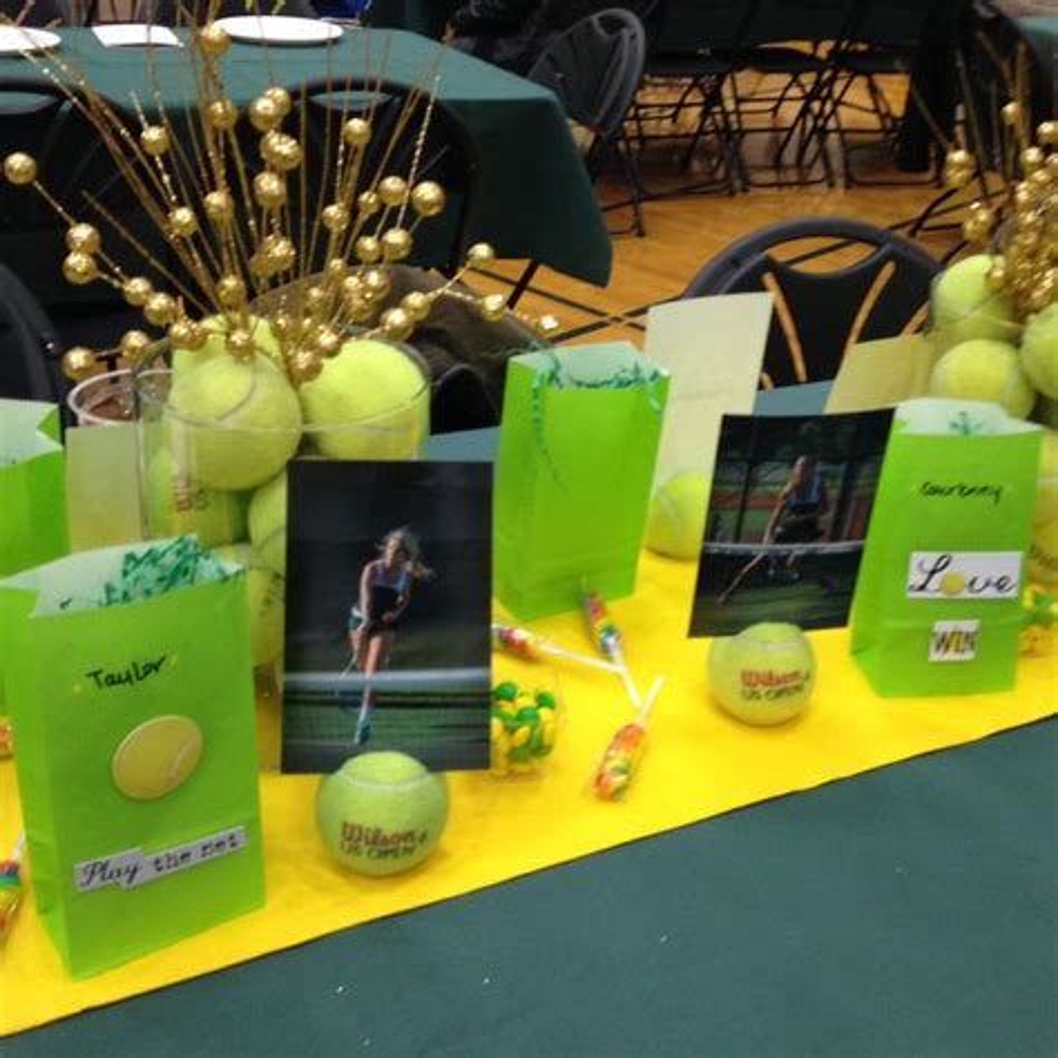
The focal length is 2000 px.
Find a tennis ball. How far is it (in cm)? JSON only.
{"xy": [235, 420], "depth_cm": 99.6}
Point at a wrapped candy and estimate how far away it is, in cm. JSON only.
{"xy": [541, 648], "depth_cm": 118.1}
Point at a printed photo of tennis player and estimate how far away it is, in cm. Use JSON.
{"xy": [387, 612], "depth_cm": 101.4}
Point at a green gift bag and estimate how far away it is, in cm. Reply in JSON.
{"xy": [947, 552], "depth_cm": 114.3}
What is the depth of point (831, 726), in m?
1.14
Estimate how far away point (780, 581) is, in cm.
116.1
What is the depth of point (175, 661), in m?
0.92
